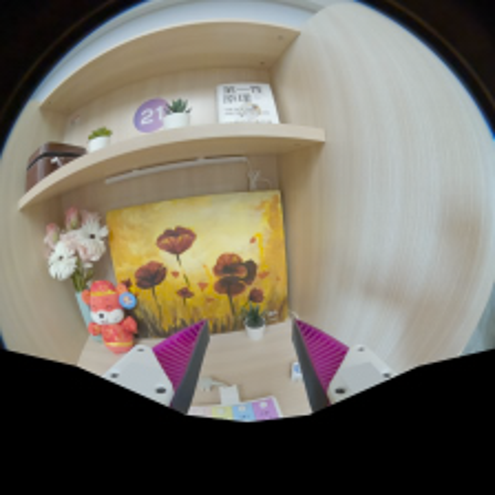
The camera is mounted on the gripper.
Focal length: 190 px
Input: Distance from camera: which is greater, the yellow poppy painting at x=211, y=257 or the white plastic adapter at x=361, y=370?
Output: The yellow poppy painting.
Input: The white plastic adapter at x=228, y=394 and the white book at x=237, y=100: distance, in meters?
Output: 0.697 m.
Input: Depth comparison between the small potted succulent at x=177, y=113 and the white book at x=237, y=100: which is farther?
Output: The white book.
